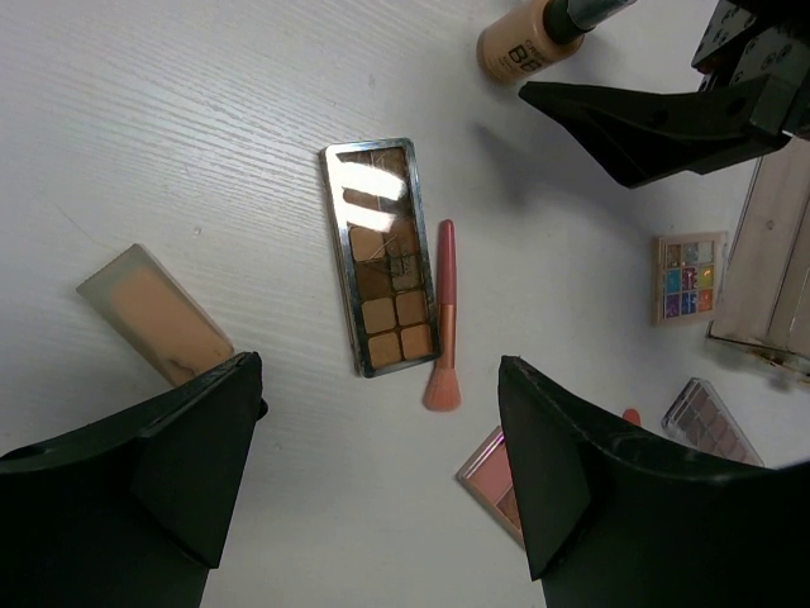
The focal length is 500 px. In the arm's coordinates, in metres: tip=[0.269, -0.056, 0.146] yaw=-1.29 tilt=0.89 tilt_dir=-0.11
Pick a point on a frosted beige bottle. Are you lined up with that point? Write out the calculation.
Frosted beige bottle: at (515, 47)
Going straight down, the gripper lands at: (282, 321)
Gap right in the image: about 0.119 m
Gap up in the image: about 0.148 m
Image right, in the arm's axes = (cos(yaw), sin(yaw)) = (cos(-1.29), sin(-1.29)) = (0.277, -0.961)
Image up, in the arm's axes = (-sin(yaw), cos(yaw)) = (0.961, 0.277)
Move = gap right * image right + gap up * image up = 0.119 * (0.277, -0.961) + 0.148 * (0.961, 0.277) = (0.175, -0.073) m
New position = tip + move = (0.269, -0.056) + (0.175, -0.073) = (0.444, -0.129) m
Distance to move = sqrt(0.175^2 + (-0.073)^2) = 0.190 m
Lined up (within 0.02 m)? 0.190 >= 0.02, so no
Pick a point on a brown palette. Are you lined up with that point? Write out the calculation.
Brown palette: at (372, 176)
Going straight down, the gripper lands at: (282, 321)
Gap right in the image: about 0.049 m
Gap up in the image: about 0.080 m
Image right, in the arm's axes = (cos(yaw), sin(yaw)) = (cos(-1.29), sin(-1.29)) = (0.277, -0.961)
Image up, in the arm's axes = (-sin(yaw), cos(yaw)) = (0.961, 0.277)
Move = gap right * image right + gap up * image up = 0.049 * (0.277, -0.961) + 0.080 * (0.961, 0.277) = (0.090, -0.025) m
New position = tip + move = (0.269, -0.056) + (0.090, -0.025) = (0.359, -0.081) m
Distance to move = sqrt(0.090^2 + (-0.025)^2) = 0.093 m
Lined up (within 0.02 m)? 0.093 >= 0.02, so no
